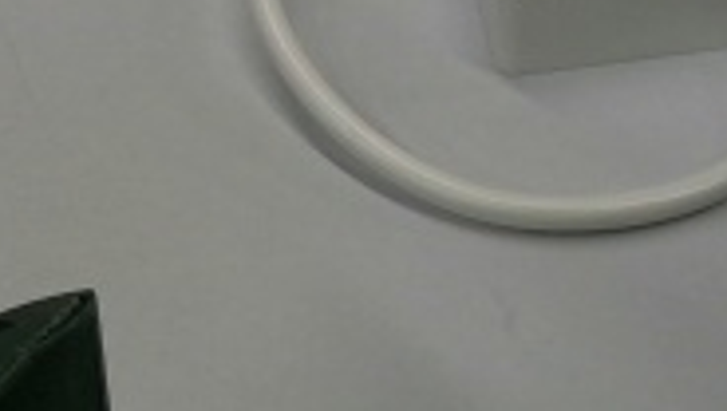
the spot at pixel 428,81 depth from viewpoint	20.7cm
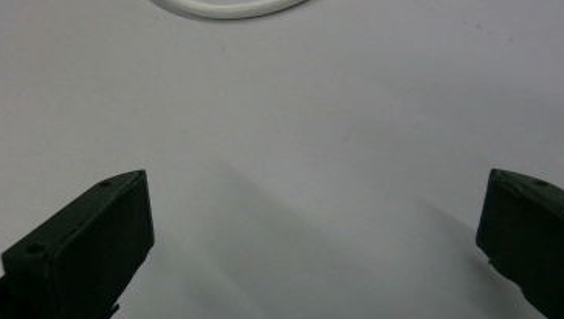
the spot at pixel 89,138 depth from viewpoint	14.8cm
